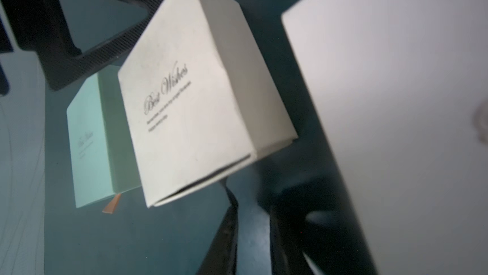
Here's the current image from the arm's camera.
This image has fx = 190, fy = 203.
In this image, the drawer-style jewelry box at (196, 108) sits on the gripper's left.
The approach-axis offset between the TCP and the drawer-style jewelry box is 0.011 metres.
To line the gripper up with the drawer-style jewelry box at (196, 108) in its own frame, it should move 0.026 metres left and 0.053 metres up.
